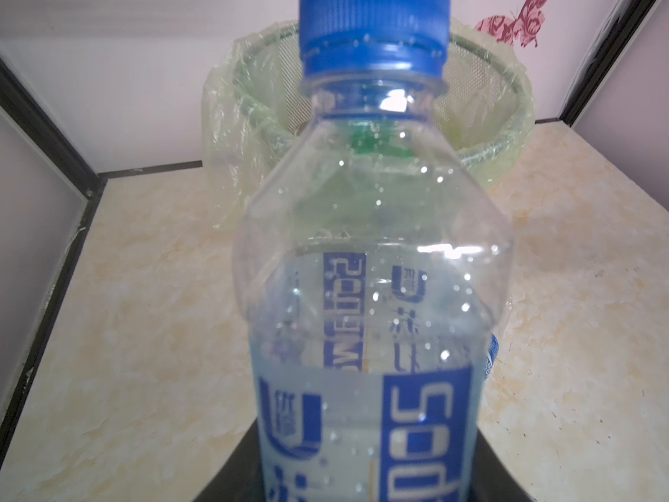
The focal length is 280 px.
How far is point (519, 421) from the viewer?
33.6cm

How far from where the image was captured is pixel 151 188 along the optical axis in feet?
1.875

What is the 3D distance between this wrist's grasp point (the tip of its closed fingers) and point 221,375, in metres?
0.339

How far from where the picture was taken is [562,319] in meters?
0.403

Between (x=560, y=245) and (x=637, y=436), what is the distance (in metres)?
0.276

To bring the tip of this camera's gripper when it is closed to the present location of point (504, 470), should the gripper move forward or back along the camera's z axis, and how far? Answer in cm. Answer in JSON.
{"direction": "back", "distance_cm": 3.8}

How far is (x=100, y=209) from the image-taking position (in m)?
0.544

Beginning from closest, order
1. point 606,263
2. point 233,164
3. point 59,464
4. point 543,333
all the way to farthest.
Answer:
1. point 233,164
2. point 59,464
3. point 543,333
4. point 606,263

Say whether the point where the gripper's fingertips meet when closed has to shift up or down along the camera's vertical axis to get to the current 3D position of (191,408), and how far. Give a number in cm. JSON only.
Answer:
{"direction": "down", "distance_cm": 13.0}

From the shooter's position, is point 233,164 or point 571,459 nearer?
point 233,164

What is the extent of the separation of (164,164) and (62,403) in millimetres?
427

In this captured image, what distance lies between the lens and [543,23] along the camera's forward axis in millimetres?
568

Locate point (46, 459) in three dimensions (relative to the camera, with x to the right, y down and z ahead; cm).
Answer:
(-31.0, 21.1, 34.3)

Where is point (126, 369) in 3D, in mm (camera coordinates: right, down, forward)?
(-265, 141, 391)

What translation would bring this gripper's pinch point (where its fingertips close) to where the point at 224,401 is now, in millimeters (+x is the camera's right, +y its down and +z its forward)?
(-140, 125, 269)

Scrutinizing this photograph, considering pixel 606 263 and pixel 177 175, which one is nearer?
pixel 606 263

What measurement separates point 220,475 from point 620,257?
0.669 meters

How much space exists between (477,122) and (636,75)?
26.41 inches

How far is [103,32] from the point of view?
0.449 meters

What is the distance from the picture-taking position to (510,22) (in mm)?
554

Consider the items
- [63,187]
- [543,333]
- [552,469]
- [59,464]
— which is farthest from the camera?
[63,187]

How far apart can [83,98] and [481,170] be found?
2.133 feet

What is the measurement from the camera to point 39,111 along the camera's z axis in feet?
1.642

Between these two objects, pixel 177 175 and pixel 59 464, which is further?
pixel 177 175

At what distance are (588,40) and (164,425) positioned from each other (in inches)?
43.01

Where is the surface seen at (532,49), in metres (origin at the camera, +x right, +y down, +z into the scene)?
(0.466, -0.443, 0.603)

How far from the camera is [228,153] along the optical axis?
210 mm
